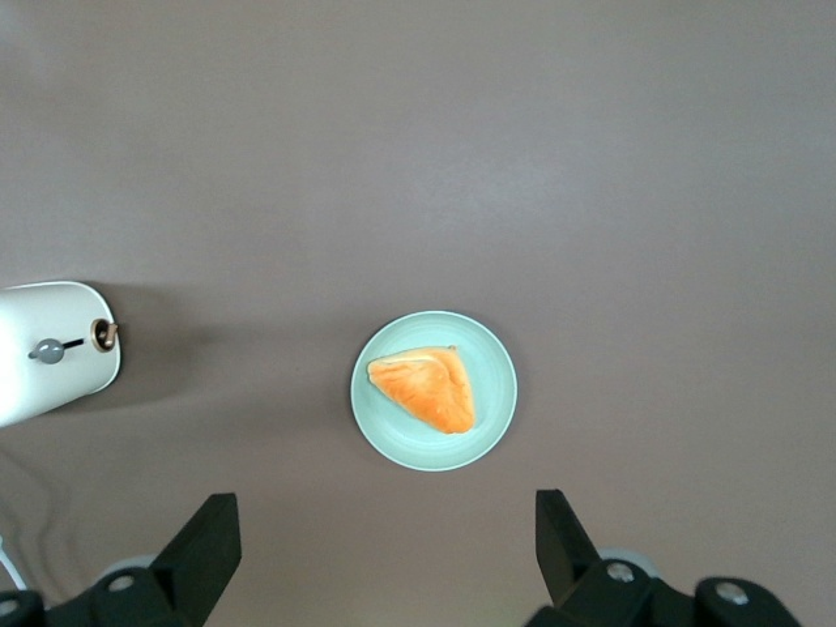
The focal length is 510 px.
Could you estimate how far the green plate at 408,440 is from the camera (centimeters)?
~62.5cm.
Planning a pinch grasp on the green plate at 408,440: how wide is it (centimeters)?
~20.0cm.
